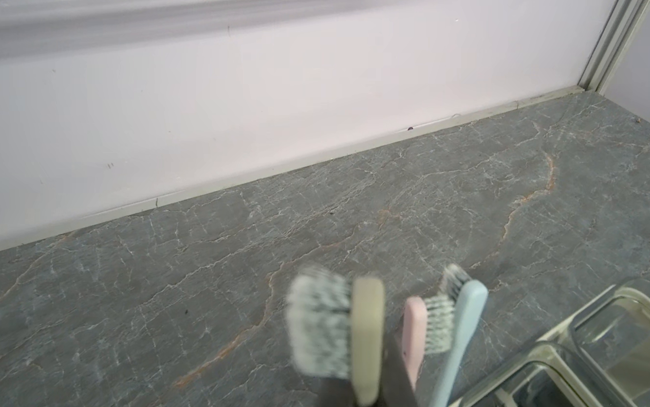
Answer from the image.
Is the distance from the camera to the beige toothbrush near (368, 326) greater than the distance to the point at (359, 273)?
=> nope
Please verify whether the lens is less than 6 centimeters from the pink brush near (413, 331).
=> nope
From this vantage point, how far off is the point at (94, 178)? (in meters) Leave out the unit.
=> 0.395
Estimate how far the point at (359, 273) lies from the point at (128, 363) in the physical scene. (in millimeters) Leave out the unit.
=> 202
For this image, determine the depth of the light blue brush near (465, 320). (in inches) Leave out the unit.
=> 4.7
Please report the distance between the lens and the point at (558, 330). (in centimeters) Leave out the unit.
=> 18.4
